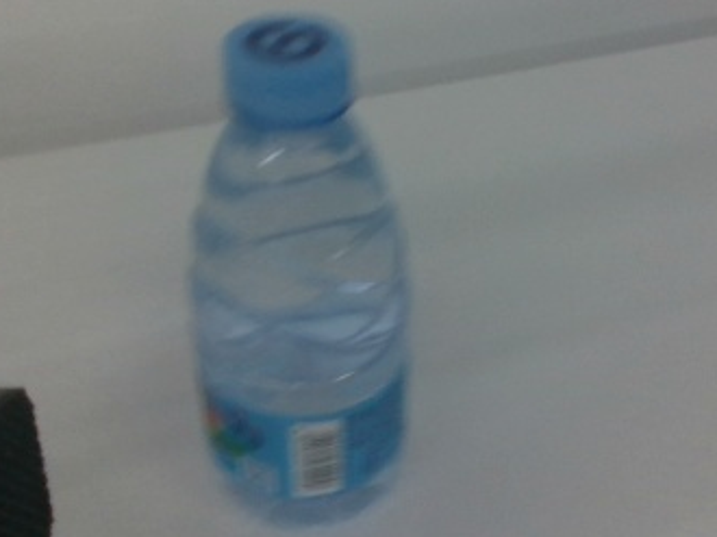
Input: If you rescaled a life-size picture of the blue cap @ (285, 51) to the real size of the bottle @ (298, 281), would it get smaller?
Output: No.
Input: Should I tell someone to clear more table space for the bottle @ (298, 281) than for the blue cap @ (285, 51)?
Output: Yes.
